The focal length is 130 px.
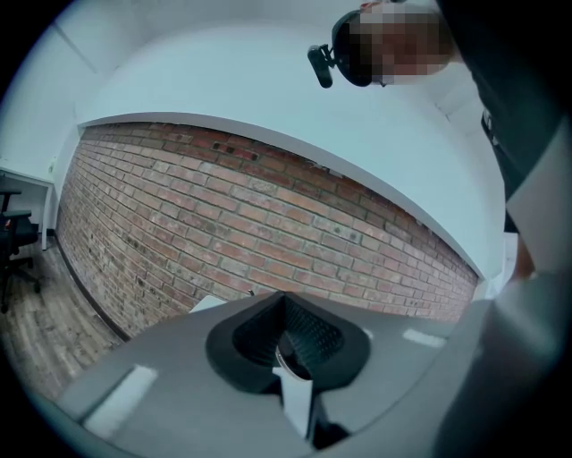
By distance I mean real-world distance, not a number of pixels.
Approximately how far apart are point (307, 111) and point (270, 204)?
395mm

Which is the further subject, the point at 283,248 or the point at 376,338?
the point at 283,248

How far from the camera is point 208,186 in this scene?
510 mm

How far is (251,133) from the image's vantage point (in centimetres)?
45.5

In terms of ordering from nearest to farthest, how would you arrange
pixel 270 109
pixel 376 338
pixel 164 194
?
pixel 376 338, pixel 270 109, pixel 164 194

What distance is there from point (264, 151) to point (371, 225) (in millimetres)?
588

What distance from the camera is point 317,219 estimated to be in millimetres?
549

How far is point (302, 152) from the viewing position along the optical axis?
18.82 inches

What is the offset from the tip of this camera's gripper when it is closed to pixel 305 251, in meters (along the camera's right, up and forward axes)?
(0.070, -0.040, 0.428)

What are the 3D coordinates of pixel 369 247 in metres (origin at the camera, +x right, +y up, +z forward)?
(0.389, -0.087, 0.569)

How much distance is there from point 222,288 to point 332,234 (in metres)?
0.51

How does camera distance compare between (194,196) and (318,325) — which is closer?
(318,325)

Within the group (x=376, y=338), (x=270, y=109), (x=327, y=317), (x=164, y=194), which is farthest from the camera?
(x=164, y=194)

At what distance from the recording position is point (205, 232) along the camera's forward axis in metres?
0.50

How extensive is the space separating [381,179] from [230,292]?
74.7 cm

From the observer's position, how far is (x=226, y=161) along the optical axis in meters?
0.52

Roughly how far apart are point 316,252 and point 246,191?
1.245 ft

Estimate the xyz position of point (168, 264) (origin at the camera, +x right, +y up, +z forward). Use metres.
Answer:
(-0.517, -0.157, 0.476)

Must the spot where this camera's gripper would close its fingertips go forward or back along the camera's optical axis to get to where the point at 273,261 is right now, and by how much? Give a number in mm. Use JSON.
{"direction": "forward", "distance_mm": 414}

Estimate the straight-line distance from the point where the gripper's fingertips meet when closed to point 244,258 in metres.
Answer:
0.44

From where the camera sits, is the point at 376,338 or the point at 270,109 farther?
the point at 270,109

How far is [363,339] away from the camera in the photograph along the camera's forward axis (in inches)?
1.61

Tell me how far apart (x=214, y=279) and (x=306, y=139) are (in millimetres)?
634

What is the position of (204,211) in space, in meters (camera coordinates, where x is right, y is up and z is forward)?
(-0.335, 0.070, 0.504)

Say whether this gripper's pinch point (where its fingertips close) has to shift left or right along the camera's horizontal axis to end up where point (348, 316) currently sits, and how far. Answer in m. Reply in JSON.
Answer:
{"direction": "right", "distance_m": 0.025}

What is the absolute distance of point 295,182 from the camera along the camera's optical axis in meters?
0.55

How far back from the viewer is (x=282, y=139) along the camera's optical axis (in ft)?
1.43
